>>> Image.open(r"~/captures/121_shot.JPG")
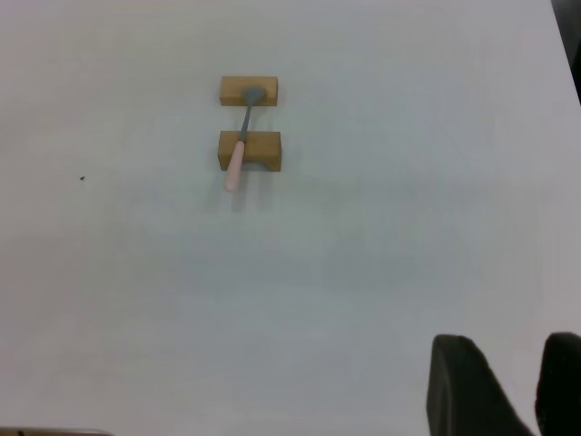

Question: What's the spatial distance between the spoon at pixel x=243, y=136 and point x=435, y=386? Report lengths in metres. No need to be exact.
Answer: About 0.45 m.

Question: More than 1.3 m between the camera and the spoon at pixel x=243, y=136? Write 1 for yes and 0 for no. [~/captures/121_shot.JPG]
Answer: 0

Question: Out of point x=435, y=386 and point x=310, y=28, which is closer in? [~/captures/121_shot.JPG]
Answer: Point x=435, y=386.

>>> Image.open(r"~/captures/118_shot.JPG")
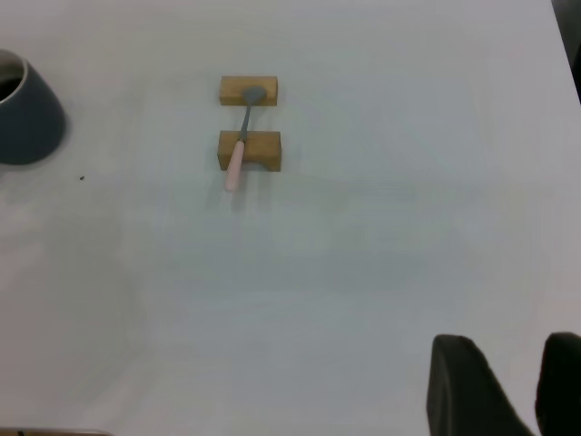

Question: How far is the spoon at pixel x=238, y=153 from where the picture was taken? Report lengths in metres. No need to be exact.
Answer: About 0.52 m.

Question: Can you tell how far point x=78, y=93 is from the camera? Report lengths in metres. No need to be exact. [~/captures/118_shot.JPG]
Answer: About 0.62 m.

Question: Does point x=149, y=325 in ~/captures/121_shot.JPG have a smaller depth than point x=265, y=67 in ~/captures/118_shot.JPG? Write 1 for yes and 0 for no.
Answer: 1

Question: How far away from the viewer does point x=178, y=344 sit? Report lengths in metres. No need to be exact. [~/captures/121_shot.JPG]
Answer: About 0.48 m.

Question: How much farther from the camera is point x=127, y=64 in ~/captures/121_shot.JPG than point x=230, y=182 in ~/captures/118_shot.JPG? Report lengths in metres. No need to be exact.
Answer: 0.14 m.

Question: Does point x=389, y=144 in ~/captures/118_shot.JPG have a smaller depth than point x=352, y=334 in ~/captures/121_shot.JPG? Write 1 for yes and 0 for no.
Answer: 0

